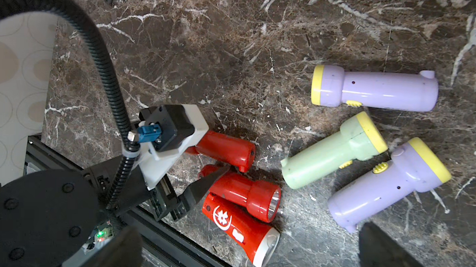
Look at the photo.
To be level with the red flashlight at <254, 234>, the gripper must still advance 13 centimeters.
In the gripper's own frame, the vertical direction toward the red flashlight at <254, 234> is down.
